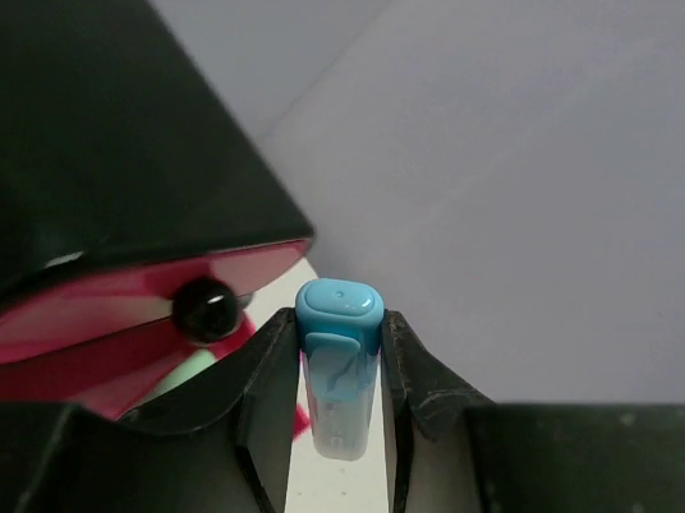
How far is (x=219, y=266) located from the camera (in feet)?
0.718

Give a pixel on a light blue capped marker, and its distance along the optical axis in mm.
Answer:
(338, 343), 131 mm

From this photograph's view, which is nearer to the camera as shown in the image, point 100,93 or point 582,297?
point 100,93

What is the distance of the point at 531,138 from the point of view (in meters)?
0.567

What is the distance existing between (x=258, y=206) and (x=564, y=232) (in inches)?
16.79

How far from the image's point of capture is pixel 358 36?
64.4 cm

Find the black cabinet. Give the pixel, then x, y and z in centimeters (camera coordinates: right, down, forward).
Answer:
[87, 133], at (-9.3, -4.5, 18.6)

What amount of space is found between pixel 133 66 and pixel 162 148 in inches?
2.27

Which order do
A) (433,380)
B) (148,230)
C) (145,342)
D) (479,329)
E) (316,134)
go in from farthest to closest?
1. (316,134)
2. (479,329)
3. (145,342)
4. (148,230)
5. (433,380)

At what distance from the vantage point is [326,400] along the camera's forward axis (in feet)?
0.509

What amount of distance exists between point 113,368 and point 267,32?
0.422m

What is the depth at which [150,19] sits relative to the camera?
0.295m

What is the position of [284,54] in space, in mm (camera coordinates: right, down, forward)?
(-67, -236, 590)

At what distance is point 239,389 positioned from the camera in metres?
0.086

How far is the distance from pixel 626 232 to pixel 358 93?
1.198 ft

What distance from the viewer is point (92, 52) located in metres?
0.225

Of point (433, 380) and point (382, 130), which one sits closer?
point (433, 380)

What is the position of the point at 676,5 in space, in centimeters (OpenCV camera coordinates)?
(33.9, -25.4, 49.6)

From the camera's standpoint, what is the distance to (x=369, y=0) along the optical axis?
23.39 inches
